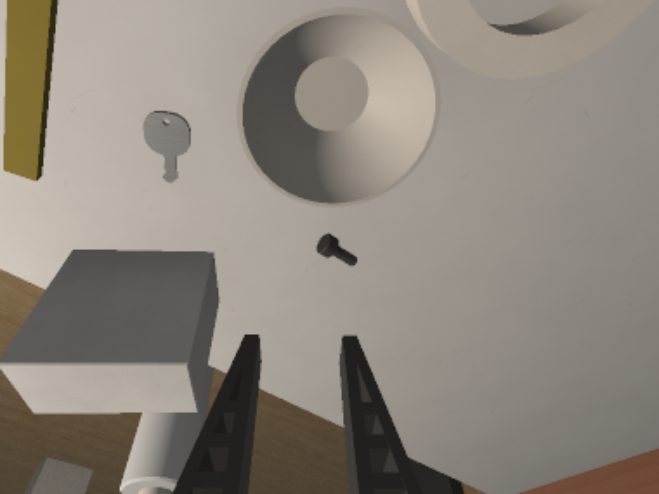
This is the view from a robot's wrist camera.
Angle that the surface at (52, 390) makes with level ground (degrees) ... 0 degrees
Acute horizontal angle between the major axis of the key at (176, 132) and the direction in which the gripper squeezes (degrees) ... 81 degrees
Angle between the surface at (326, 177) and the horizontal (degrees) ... 58 degrees
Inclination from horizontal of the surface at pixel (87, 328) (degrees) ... 90 degrees
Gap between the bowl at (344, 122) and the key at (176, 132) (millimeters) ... 46 mm
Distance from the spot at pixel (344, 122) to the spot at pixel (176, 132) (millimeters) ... 93 mm
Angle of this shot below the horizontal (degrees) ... 50 degrees
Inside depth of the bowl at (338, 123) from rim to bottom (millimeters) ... 37 mm
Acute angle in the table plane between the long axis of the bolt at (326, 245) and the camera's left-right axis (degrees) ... 41 degrees
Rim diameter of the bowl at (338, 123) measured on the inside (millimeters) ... 87 mm
